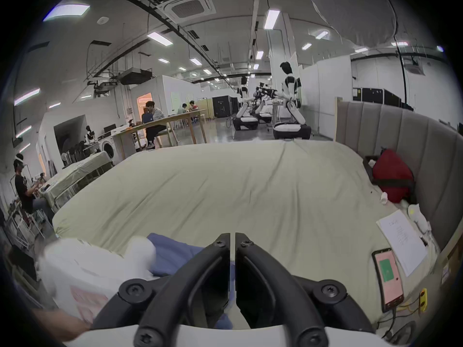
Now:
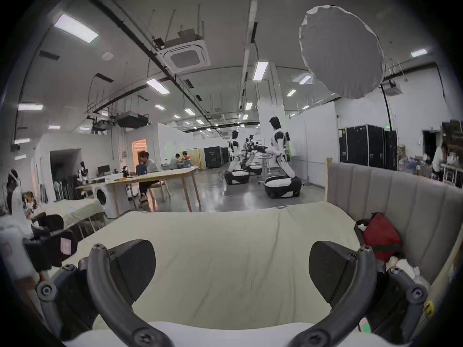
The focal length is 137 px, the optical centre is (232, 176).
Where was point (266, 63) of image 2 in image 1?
[278, 12]
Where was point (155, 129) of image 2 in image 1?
[160, 81]
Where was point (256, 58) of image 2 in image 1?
[266, 7]
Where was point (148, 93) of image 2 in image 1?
[150, 47]
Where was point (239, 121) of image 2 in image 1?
[250, 71]
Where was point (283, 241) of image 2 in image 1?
[287, 163]
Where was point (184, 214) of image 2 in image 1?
[189, 146]
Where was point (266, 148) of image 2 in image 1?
[275, 91]
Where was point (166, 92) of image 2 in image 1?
[169, 43]
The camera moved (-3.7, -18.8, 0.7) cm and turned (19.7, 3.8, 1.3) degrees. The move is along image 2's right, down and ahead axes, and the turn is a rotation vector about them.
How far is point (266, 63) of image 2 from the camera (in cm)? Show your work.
In image 1: (278, 12)
Lens distortion: too large to triangulate
Depth by eye: about 289.8 cm
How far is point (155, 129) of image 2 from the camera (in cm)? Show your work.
In image 1: (160, 81)
Lens distortion: too large to triangulate
Depth by eye: about 624.1 cm
